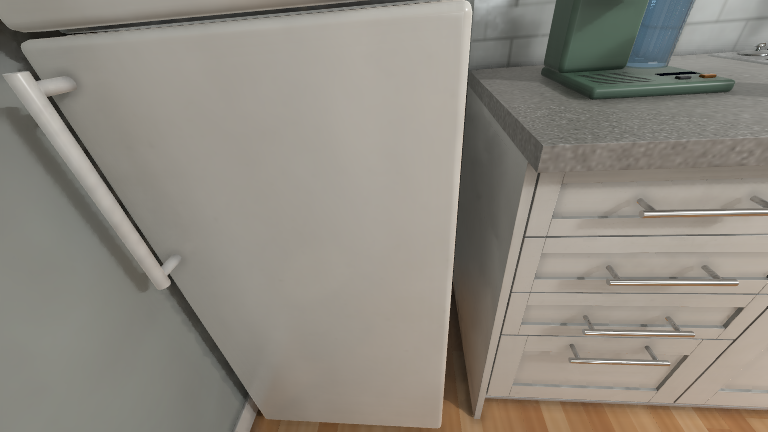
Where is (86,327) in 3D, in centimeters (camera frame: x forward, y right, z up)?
(49.9, -49.7, -18.6)

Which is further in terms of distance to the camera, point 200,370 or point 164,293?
point 200,370

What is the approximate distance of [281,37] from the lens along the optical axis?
0.338 meters

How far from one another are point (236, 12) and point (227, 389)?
0.943 meters

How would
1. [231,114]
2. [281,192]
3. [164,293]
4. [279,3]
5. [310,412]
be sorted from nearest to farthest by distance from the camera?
[279,3]
[231,114]
[281,192]
[164,293]
[310,412]

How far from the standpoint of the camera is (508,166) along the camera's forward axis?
0.543m

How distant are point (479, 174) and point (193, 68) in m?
0.646

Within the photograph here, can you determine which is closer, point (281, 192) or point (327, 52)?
point (327, 52)

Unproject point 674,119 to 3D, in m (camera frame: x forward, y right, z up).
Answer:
(0.438, 0.426, 0.141)

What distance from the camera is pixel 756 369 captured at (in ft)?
2.305

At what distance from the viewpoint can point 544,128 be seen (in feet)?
1.466

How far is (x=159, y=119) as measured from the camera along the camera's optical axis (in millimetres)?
404

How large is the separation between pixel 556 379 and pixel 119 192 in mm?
1046

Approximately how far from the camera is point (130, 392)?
1.879ft

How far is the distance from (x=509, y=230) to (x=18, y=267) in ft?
2.459

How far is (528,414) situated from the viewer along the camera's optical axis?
36.79 inches

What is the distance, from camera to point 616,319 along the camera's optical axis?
2.107ft

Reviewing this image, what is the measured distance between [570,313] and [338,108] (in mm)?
633

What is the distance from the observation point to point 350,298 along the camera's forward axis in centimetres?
58.1

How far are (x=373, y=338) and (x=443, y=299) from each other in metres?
0.194

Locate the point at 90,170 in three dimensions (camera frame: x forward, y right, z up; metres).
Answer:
(0.398, -0.391, 0.061)

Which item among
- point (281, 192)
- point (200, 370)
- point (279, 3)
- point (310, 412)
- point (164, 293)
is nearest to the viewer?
point (279, 3)

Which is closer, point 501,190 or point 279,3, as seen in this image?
point 279,3
